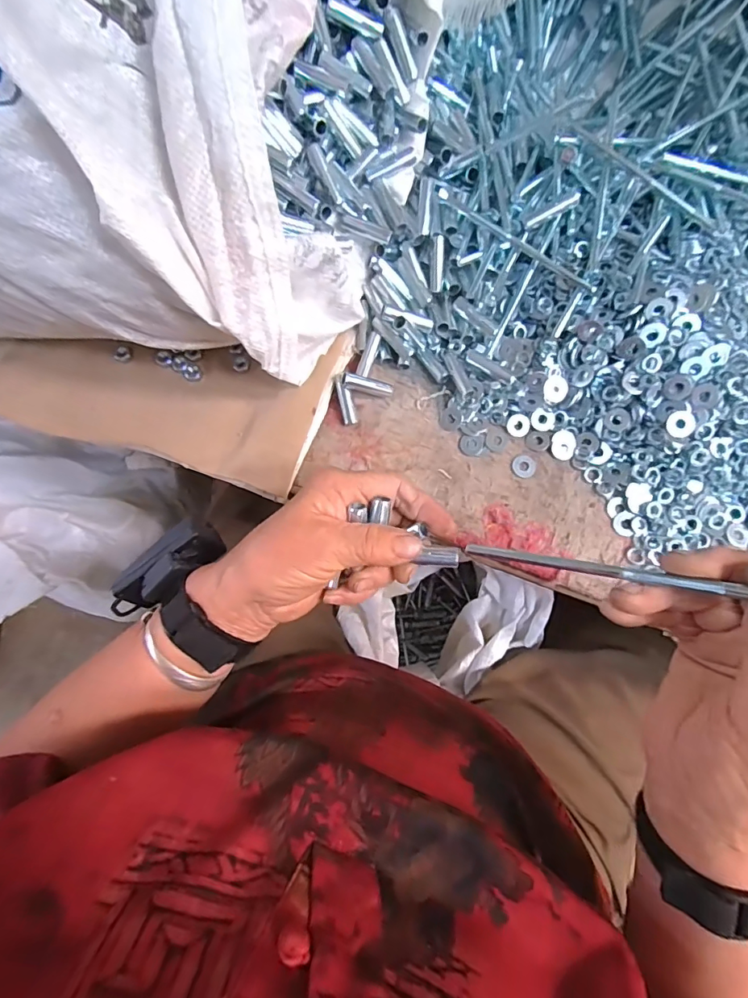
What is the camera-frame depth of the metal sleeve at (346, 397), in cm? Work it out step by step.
Opposite edges: (339, 376), (351, 426)
Actual size parallel to the image plane ≈ 4.3 cm
Apparent size = √((351 - 339)² + (426 - 376)²) = 51 px
Focal length ≈ 470 px
Depth = focal length × actual size / apparent size = 470 × 4.3 / 51 = 39.6 cm
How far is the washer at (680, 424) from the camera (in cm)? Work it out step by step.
Opposite edges: (665, 424), (696, 424)
Actual size parallel to the image plane ≈ 2.3 cm
Apparent size = 696 - 665 = 31 px
Depth = focal length × actual size / apparent size = 470 × 2.3 / 31 = 34.9 cm
